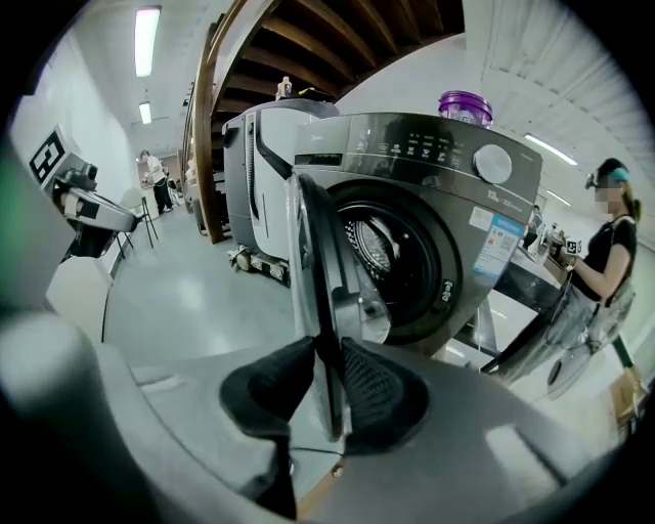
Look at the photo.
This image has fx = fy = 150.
Identify whichever of point 349,151 and the dark grey front-loading washing machine seen at 450,184 lies farther from the camera.
Measured from the camera, the farther of point 349,151 and the dark grey front-loading washing machine seen at 450,184 is point 349,151.
what is the distance from camera to point 200,312 minus the distance to point 461,223
I need it in centimeters.
From the viewpoint, point 200,312 is farther than point 461,223 by approximately 55.3cm.
Does point 254,304 appear deeper in the image than point 192,253? Return a boolean.
false
Camera distance of point 198,199? I need it in centimeters.
The z-distance from the camera to point 198,199 is 132.8cm.
I'd like the distance from the camera to point 189,249. I need it in centimeters.
The picture puts point 189,249 at a depth of 134.3cm.
